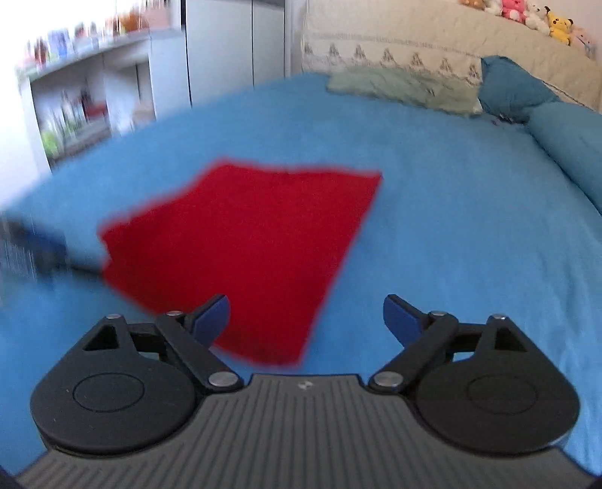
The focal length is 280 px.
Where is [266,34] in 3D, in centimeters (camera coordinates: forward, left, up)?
(121.2, 21.0, 112.4)

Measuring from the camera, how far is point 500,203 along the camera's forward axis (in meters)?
0.401

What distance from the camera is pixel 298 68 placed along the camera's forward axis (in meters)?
1.461

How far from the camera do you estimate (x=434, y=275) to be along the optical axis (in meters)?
0.264

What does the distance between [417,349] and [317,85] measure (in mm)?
1367

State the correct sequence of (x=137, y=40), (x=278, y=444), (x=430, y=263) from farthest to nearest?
1. (x=137, y=40)
2. (x=430, y=263)
3. (x=278, y=444)

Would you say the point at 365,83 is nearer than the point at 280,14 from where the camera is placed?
Yes

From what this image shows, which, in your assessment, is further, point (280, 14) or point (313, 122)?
point (280, 14)

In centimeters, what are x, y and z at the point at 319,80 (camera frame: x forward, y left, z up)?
(132.5, -7.9, 85.7)

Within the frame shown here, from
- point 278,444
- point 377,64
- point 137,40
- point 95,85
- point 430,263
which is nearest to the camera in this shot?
point 278,444

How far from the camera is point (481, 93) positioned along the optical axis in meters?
1.011

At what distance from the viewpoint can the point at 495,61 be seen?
0.917 metres

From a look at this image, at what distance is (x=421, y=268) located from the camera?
274 mm

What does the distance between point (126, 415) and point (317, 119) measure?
78.1 centimetres

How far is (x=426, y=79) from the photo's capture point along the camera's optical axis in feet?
3.619

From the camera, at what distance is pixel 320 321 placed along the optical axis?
0.223 meters

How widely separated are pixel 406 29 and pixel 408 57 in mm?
163

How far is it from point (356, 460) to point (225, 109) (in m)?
0.845

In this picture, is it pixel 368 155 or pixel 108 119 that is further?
pixel 108 119

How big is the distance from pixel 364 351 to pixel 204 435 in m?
0.176

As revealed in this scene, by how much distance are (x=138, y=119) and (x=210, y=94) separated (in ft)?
1.041

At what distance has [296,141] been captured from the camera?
0.570 m

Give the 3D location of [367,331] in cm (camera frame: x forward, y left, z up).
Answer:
(21.3, -5.0, -7.4)
